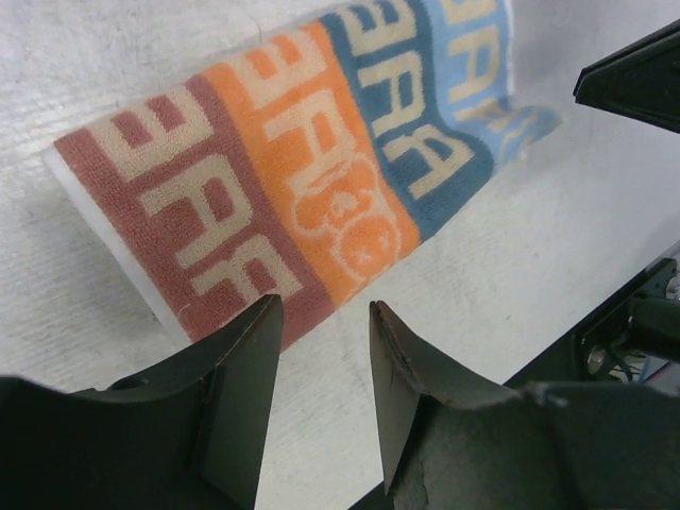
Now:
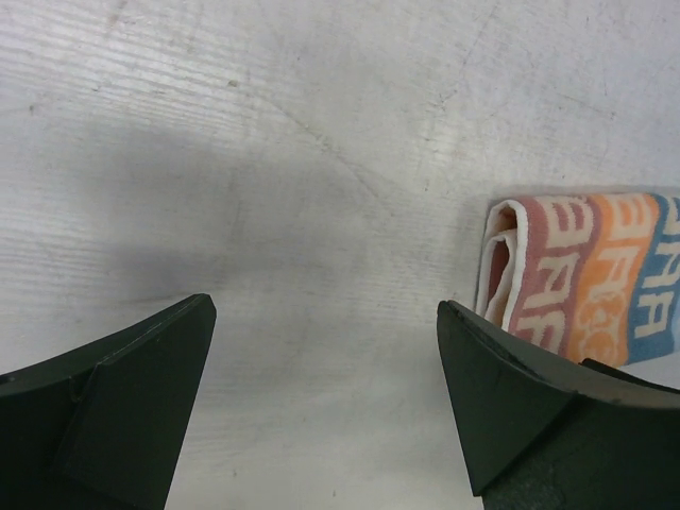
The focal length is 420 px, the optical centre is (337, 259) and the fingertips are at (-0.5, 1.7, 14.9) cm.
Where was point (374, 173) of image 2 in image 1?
out of view
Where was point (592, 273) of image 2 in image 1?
[276, 161]
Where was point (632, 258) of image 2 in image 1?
[333, 107]
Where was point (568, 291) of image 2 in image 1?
[250, 205]
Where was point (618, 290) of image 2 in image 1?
[350, 155]
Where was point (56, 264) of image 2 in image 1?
out of view
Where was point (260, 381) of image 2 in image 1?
out of view
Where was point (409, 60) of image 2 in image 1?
out of view
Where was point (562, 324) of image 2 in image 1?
[271, 248]
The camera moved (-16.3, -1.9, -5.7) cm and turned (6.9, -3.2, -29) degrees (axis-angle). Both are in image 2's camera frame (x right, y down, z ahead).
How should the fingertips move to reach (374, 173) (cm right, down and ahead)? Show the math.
Same point in image 1: out of view, so can't triangulate
Depth by eye ~ 21.6 cm
Right of the camera = (x - centre x) * depth / focal length = (374 - 337) * 21.6 / 420 = 1.9 cm
Down from the camera = (y - centre y) * depth / focal length = (173 - 259) * 21.6 / 420 = -4.4 cm
Offset = (right, down, depth) - fingertips = (1.9, -4.4, 21.6) - (-0.5, 1.7, 14.9) = (2.4, -6.1, 6.7) cm
Between the fingers? no
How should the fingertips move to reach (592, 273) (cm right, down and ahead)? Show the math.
Same point in image 1: (276, 161)
Lens distortion: small
With the camera's turn undone = (276, 161) rotated by (-6.9, 3.2, 29) degrees = (341, 200)
Parallax in x = 341 - 592 = -251 px
Pixels from centre = 341 - 337 = 4 px
Depth = (focal length * move right - pixels from centre * move ahead) / parallax = (420 * (-16.3) - 4 * (-5.7)) / (-251) = (-6846 - (-22.8)) / (-251) = -6823.2 / (-251) = 27.2 cm
Right of the camera ~ 16.7 cm
Down from the camera ~ 0.9 cm
Offset = (right, down, depth) - fingertips = (16.7, 0.9, 27.2) - (-0.5, 1.7, 14.9) = (17.2, -0.8, 12.3) cm
Between the fingers? no
